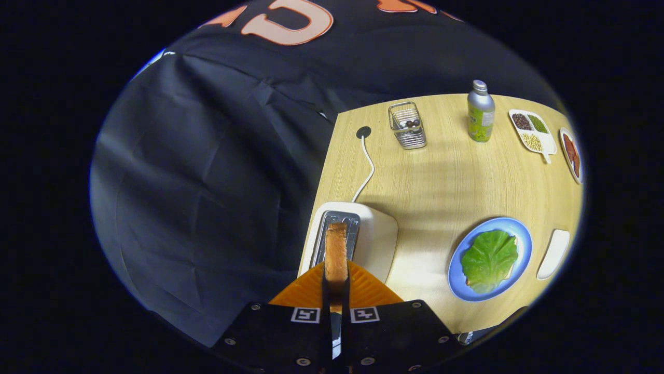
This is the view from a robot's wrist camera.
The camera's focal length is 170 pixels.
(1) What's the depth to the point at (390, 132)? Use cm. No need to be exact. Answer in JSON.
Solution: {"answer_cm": 50}
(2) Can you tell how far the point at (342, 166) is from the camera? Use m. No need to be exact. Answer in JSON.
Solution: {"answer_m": 0.57}
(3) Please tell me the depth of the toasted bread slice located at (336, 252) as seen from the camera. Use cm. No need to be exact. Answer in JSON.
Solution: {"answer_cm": 12}
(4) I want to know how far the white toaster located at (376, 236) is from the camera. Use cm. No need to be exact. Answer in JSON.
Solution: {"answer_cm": 26}
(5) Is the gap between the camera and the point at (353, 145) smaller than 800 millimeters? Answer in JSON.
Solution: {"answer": true}
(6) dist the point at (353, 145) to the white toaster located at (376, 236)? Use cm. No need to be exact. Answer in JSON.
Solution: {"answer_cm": 42}
